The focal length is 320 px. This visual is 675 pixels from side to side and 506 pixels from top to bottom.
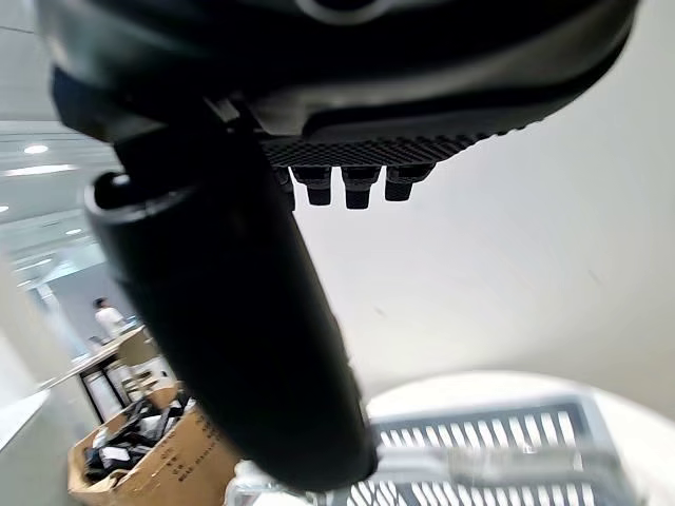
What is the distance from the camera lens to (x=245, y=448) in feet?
0.251

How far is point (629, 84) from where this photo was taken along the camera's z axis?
452mm

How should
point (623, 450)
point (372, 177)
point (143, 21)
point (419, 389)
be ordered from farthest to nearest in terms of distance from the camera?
point (419, 389) > point (623, 450) > point (372, 177) > point (143, 21)

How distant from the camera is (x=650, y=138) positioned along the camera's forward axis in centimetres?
46.2

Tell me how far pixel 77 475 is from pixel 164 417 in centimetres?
30.7

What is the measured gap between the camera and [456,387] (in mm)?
710

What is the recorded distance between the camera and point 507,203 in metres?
0.559

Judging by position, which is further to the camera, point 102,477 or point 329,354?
point 102,477

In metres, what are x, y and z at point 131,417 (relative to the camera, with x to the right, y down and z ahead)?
(-0.747, 0.565, 1.158)

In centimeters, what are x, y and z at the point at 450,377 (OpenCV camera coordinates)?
(26.1, 26.1, 72.3)

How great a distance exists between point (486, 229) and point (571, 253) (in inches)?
5.54

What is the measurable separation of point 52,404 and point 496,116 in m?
1.607

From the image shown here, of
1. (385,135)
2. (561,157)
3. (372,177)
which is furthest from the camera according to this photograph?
(561,157)

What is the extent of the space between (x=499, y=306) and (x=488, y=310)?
0.069 feet

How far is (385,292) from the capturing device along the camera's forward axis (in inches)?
28.16

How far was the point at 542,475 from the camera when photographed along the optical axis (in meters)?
0.113

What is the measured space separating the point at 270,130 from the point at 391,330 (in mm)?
718

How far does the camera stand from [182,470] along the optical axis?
3.215ft

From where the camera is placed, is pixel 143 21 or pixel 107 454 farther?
pixel 107 454

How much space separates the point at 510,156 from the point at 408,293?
0.322 metres

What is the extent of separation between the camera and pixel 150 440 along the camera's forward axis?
3.470ft

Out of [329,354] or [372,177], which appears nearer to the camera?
[329,354]

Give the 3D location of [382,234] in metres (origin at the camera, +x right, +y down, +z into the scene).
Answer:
(0.097, -0.061, 0.672)
